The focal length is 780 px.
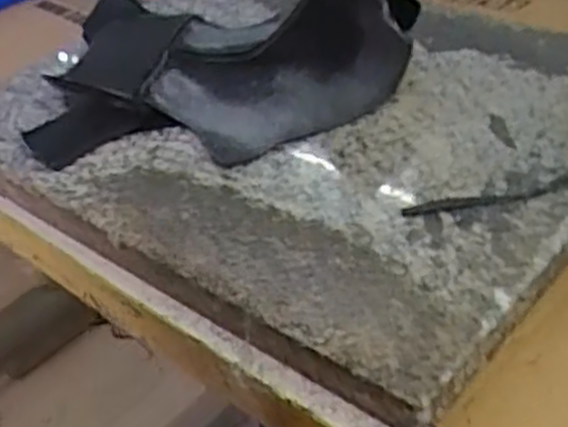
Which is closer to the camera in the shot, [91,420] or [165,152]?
[165,152]

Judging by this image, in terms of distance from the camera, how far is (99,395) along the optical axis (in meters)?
1.33

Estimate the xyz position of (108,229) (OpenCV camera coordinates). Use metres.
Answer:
(-0.093, 0.008, 0.419)

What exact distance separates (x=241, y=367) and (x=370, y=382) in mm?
74

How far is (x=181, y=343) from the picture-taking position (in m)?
0.40

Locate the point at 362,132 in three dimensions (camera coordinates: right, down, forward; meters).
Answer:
(0.045, -0.047, 0.453)

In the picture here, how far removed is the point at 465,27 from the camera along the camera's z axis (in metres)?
0.54

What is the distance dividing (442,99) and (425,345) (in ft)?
0.64

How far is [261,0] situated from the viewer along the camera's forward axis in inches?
24.24

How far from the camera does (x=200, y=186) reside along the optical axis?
1.423ft

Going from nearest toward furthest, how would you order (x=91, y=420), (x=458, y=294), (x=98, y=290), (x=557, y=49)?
1. (x=458, y=294)
2. (x=98, y=290)
3. (x=557, y=49)
4. (x=91, y=420)

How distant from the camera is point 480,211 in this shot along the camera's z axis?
1.251 feet

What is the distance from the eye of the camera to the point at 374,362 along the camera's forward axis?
320 mm

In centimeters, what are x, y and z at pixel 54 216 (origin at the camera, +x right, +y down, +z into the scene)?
(-13.3, 0.2, 46.2)

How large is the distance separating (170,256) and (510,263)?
16.3 centimetres

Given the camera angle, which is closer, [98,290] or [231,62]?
[98,290]

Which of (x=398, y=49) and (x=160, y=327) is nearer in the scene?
(x=160, y=327)

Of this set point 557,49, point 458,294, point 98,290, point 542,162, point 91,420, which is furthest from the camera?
point 91,420

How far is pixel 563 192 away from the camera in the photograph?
38.4 cm

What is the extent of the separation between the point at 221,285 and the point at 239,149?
0.11 m

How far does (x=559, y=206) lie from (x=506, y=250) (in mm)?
41

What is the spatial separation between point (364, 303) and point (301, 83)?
189mm

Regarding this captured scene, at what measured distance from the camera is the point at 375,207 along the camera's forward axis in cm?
40.1
